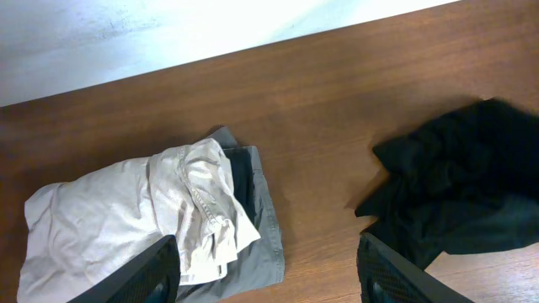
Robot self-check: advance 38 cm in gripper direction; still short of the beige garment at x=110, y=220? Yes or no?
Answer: No.
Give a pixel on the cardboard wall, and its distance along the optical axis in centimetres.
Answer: Cardboard wall not found.
